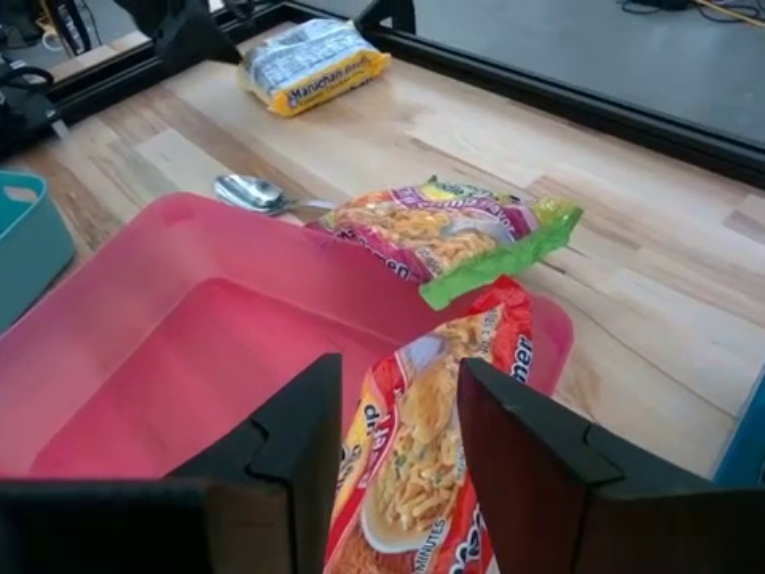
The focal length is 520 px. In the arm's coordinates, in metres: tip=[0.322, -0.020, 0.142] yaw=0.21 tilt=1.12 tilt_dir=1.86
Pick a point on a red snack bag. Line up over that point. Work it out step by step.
Red snack bag: pixel (434, 439)
Where the gripper would land: (425, 497)
Error right in the image ~ 0.005 m
Error up in the image ~ 0.022 m
Image right, in the arm's axes = (cos(yaw), sin(yaw)) = (cos(0.21), sin(0.21)) = (0.978, 0.208)
Image up, in the arm's axes = (-sin(yaw), cos(yaw)) = (-0.208, 0.978)
Move = error right * image right + error up * image up = 0.005 * (0.978, 0.208) + 0.022 * (-0.208, 0.978) = (0.000, 0.023) m
Target = tip + move = (0.322, -0.020) + (0.000, 0.023) = (0.322, 0.003) m
Distance to move = sqrt(0.000**2 + 0.023**2) = 0.023 m
Lined up before the move (within 0.02 m)? 0.023 >= 0.02, so no
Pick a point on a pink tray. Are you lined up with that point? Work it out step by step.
Pink tray: pixel (147, 383)
Where the gripper would land: (425, 497)
Error right in the image ~ -0.164 m
Error up in the image ~ 0.112 m
Image right, in the arm's axes = (cos(yaw), sin(yaw)) = (cos(0.21), sin(0.21)) = (0.978, 0.208)
Image up, in the arm's axes = (-sin(yaw), cos(yaw)) = (-0.208, 0.978)
Move = error right * image right + error up * image up = -0.164 * (0.978, 0.208) + 0.112 * (-0.208, 0.978) = (-0.184, 0.075) m
Target = tip + move = (0.322, -0.020) + (-0.184, 0.075) = (0.138, 0.055) m
Distance to move = sqrt((-0.184)**2 + 0.075**2) = 0.199 m
Lined up (within 0.02 m)? 0.199 >= 0.02, so no
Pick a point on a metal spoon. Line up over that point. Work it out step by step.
Metal spoon: pixel (255, 195)
Where the gripper would land: (425, 497)
Error right in the image ~ -0.110 m
Error up in the image ~ 0.261 m
Image right, in the arm's axes = (cos(yaw), sin(yaw)) = (cos(0.21), sin(0.21)) = (0.978, 0.208)
Image up, in the arm's axes = (-sin(yaw), cos(yaw)) = (-0.208, 0.978)
Move = error right * image right + error up * image up = -0.110 * (0.978, 0.208) + 0.261 * (-0.208, 0.978) = (-0.162, 0.232) m
Target = tip + move = (0.322, -0.020) + (-0.162, 0.232) = (0.160, 0.212) m
Distance to move = sqrt((-0.162)**2 + 0.232**2) = 0.283 m
Lined up before the move (within 0.02 m)? 0.283 >= 0.02, so no
